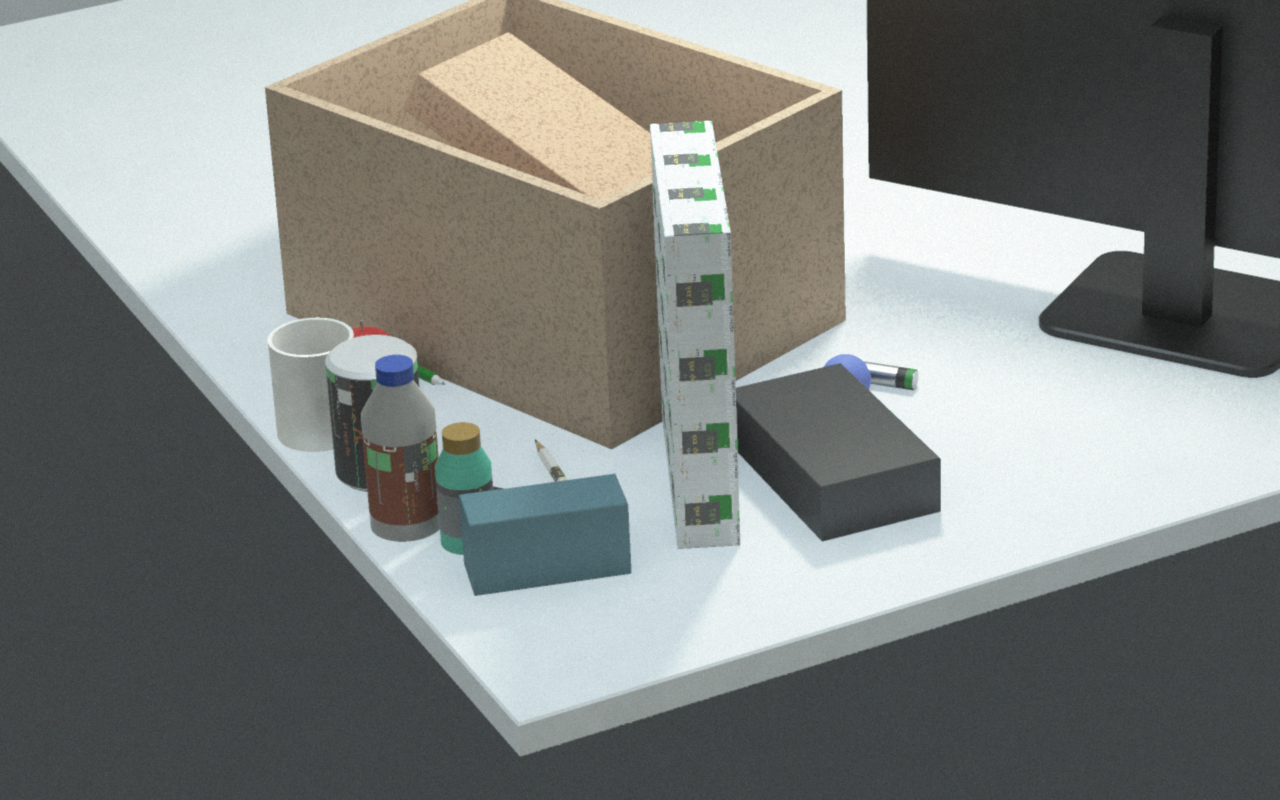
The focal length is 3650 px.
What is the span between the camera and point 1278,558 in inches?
162.47

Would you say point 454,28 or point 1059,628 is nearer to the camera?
point 454,28

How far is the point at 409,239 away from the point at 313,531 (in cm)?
122.2

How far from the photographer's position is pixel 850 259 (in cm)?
331.2

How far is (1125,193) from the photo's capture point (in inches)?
124.22

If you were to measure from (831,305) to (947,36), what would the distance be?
0.836 feet

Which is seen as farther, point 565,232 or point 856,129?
point 856,129

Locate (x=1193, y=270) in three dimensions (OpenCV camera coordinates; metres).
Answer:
(0.474, -0.111, 3.123)

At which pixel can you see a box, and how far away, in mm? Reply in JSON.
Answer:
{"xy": [696, 334], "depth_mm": 2779}

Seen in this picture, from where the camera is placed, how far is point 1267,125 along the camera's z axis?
3057 mm

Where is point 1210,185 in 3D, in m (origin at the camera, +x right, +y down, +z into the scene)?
(0.483, -0.182, 3.090)

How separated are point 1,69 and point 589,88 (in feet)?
2.578

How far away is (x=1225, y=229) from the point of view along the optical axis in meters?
3.121

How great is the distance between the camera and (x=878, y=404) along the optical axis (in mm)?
2961

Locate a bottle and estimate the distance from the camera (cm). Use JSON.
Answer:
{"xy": [459, 478], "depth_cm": 284.1}

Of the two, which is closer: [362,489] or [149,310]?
[362,489]

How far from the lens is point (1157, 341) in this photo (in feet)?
10.250

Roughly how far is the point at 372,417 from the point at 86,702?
121.5 centimetres

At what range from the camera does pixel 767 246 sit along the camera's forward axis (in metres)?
3.089
